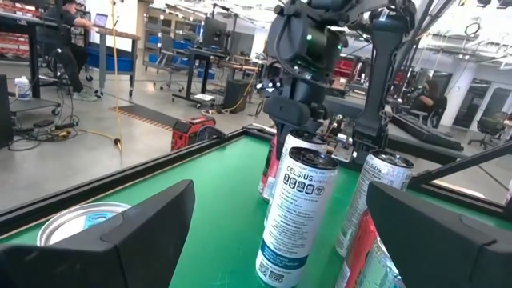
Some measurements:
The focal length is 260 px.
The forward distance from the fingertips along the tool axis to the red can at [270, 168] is 0.30 m.
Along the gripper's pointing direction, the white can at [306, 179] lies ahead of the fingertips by 0.12 m.
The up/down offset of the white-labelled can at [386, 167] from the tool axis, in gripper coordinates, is 0.07 m down.
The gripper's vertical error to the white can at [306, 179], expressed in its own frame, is 0.06 m down.
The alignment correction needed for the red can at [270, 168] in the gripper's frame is 0.01 m right and 0.13 m down.
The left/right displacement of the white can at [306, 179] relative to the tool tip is 0.03 m right.
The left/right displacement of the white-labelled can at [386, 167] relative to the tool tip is 0.14 m right.
